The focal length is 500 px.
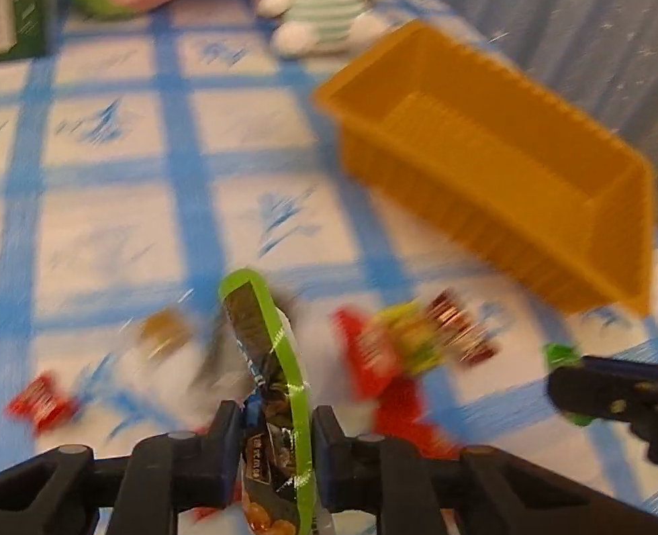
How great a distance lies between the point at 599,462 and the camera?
10.98 inches

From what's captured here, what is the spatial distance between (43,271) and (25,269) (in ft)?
0.040

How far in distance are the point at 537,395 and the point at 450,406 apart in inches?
2.69

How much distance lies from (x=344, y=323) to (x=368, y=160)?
0.474 ft

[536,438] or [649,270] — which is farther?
[649,270]

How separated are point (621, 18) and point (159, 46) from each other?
0.858 m

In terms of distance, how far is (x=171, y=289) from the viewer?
0.282 m

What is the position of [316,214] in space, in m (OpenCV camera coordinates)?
(-0.008, -0.037, 0.346)

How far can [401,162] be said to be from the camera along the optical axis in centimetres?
32.7

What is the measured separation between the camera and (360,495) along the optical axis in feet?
0.310

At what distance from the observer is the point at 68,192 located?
30.4cm

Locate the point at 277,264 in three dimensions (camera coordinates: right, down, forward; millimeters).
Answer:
(-32, -2, 312)

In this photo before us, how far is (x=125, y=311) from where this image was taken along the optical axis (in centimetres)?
26.6

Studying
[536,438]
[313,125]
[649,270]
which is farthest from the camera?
[313,125]

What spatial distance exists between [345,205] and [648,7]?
34.42 inches

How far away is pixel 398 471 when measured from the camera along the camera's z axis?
8.6 centimetres

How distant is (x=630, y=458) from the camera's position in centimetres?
28.5

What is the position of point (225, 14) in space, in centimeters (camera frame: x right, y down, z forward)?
(-11.1, -28.9, 50.9)

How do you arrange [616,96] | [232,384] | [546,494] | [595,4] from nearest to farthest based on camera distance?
1. [546,494]
2. [232,384]
3. [595,4]
4. [616,96]

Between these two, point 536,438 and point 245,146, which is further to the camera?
point 245,146

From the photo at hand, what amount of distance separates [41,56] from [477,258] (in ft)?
1.396

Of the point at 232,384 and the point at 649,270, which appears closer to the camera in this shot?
the point at 232,384

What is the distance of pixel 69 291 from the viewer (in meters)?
0.262
